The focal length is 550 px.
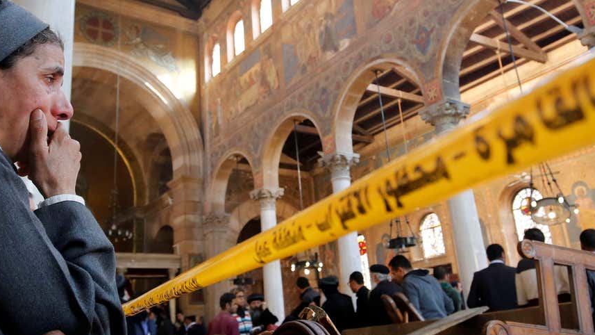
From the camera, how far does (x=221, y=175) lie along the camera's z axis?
14257 mm

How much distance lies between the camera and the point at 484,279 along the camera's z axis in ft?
17.8

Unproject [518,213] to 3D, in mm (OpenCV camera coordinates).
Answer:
(5902, 1216, 14410)

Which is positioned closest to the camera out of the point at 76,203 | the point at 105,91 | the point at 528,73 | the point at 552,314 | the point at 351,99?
the point at 76,203

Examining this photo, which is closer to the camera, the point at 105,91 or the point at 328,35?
the point at 328,35

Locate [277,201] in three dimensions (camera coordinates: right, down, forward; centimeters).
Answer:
(-62, 107, 1775)

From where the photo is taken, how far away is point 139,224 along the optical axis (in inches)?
660

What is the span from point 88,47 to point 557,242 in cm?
1226

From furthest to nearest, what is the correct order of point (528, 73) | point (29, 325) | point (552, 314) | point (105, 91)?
point (105, 91)
point (528, 73)
point (552, 314)
point (29, 325)

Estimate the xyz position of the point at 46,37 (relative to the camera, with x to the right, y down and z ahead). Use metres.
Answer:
(-0.48, -0.25, 1.07)

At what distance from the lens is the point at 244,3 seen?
13678 mm

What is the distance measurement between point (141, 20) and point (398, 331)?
502 inches

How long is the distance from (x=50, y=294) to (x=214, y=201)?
13520 millimetres

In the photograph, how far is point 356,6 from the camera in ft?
32.9

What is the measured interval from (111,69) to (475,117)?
46.6 feet

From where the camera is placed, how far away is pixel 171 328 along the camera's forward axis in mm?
9585

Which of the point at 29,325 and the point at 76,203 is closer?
the point at 29,325

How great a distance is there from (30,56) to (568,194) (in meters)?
14.0

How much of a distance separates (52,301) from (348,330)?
4.97m

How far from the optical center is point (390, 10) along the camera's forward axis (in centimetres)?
928

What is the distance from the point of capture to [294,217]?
54.0 inches

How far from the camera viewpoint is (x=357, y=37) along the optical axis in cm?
997

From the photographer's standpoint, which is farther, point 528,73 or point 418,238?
point 418,238
